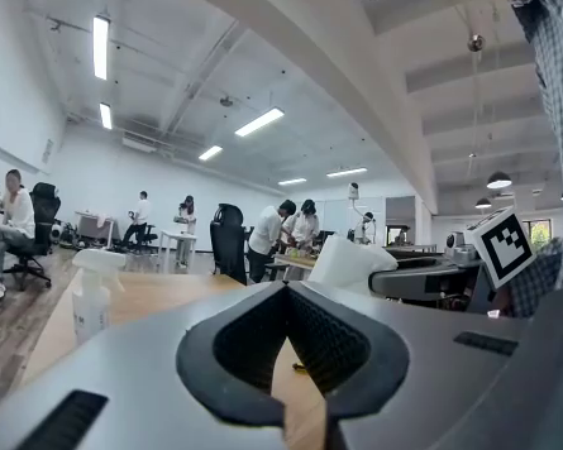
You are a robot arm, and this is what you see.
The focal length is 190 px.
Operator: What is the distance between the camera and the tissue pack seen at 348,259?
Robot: Roughly 0.21 metres
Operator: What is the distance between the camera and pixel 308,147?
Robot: Roughly 5.08 metres
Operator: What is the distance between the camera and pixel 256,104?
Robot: Roughly 3.41 metres
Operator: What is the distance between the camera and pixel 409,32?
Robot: Roughly 1.42 metres
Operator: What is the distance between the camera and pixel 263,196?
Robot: Roughly 6.71 metres
